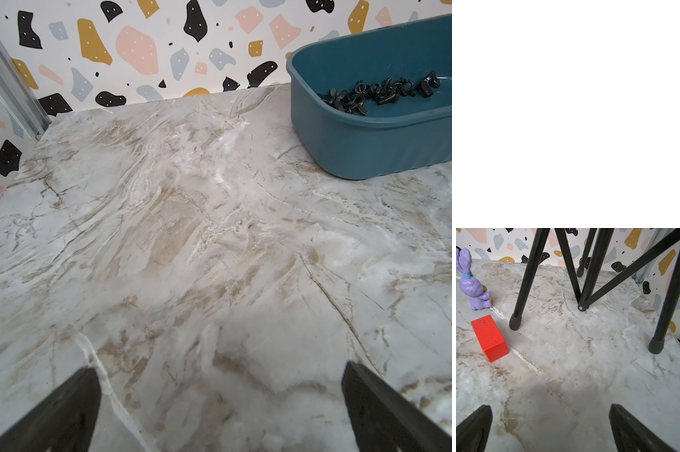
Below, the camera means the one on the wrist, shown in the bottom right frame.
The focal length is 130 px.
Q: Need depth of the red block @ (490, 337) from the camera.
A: That's 0.164 metres.
